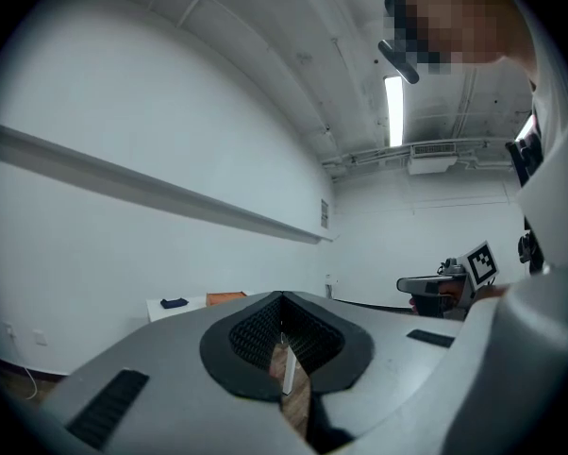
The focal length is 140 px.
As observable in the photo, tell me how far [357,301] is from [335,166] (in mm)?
3011

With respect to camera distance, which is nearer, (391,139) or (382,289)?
(391,139)

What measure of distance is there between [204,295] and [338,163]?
3.231m

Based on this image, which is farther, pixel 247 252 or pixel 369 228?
pixel 369 228

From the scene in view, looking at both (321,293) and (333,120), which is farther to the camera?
(321,293)

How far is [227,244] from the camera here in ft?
4.073

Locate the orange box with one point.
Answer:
[225,297]

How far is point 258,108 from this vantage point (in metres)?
1.372

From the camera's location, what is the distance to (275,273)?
177.1cm

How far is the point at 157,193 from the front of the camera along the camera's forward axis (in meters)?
0.768

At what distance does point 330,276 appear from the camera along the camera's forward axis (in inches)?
121.11

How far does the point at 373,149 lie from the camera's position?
2.169m

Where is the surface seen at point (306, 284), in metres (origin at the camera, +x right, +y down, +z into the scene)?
(0.391, 1.008, 2.405)

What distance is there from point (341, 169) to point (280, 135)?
1895 millimetres

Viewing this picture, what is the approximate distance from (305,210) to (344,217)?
5.159 ft

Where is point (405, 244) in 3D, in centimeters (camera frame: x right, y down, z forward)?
(247.8, 35.7, 240.8)

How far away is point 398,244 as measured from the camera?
8.165 ft

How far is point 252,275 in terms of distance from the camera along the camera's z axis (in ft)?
4.778
